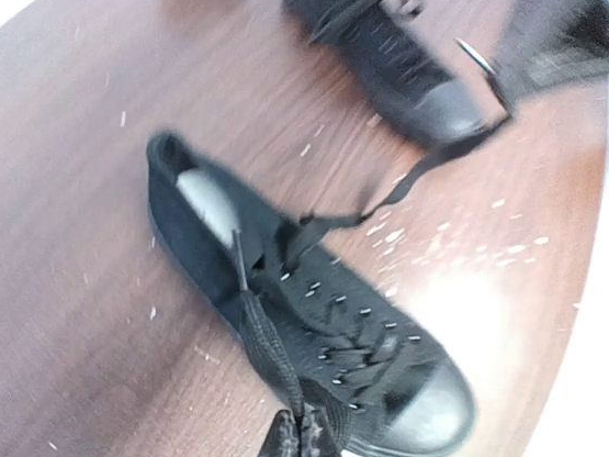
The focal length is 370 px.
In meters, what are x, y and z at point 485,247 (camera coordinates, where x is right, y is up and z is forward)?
(0.144, -0.015, 0.269)

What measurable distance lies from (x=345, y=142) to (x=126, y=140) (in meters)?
0.174

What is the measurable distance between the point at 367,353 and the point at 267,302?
59 mm

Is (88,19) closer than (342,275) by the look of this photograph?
No

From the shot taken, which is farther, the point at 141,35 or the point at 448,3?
the point at 448,3

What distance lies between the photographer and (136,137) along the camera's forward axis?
0.870 ft

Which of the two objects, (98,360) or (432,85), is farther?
(432,85)

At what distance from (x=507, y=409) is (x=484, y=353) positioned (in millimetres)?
50

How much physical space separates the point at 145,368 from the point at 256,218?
12.1 cm

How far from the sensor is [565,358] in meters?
0.244

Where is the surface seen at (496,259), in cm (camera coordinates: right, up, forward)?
(15.3, -2.4, 26.6)

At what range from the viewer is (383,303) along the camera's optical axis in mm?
202

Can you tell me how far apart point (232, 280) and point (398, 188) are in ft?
0.500

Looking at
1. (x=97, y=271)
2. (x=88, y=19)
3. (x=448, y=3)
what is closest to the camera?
(x=97, y=271)

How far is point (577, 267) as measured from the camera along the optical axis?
0.905ft

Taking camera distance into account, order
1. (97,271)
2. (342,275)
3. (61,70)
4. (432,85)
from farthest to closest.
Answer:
(61,70) > (432,85) > (97,271) > (342,275)

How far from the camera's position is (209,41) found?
31.0cm

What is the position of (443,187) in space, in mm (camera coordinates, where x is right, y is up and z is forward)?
(112, 33, 283)

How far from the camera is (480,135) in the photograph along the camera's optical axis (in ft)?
0.862

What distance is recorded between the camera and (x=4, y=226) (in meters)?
0.225

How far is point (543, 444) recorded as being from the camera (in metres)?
0.217

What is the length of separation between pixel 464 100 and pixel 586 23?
0.162m

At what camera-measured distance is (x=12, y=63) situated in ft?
0.927
